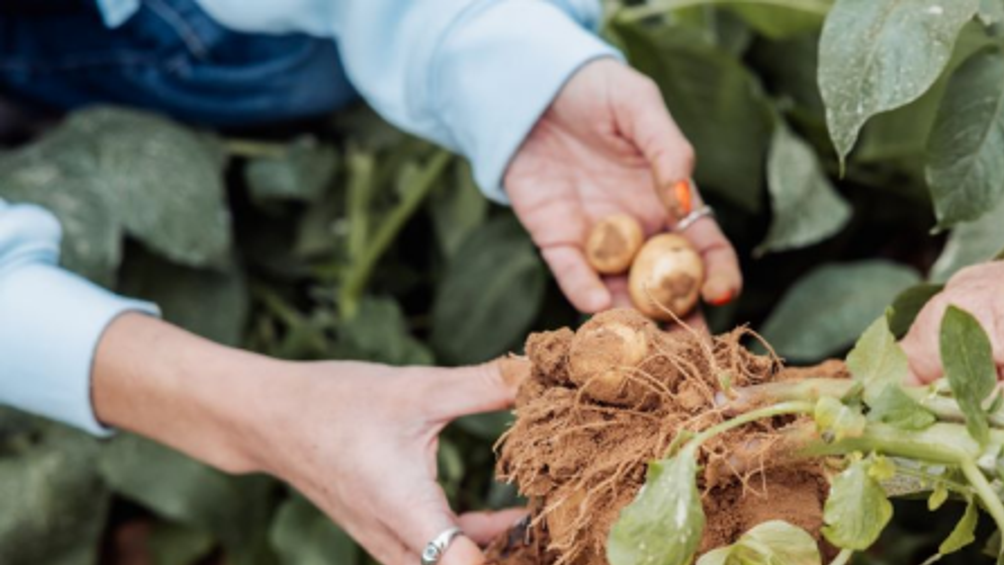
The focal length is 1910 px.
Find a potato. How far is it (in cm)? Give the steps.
Position in the image: (667, 277)
Edges: (658, 320), (676, 235)
Span in pixels = sqrt((676 - 658)^2 + (320 - 235)^2) = 87 px
Actual span: about 3.7 cm
Distance from the camera = focal length * actual span / span in pixels = 1910 * 3.7 / 87 = 81.2 cm
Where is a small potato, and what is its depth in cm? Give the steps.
Position in the image: (613, 356)
Edges: (595, 399), (631, 311)
Span in pixels = sqrt((631 - 595)^2 + (399 - 311)^2) = 95 px
Actual span: about 3.4 cm
Distance from the camera = focal length * actual span / span in pixels = 1910 * 3.4 / 95 = 68.4 cm
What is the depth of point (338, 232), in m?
1.09
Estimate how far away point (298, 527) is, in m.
0.98
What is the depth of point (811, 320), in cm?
92.6
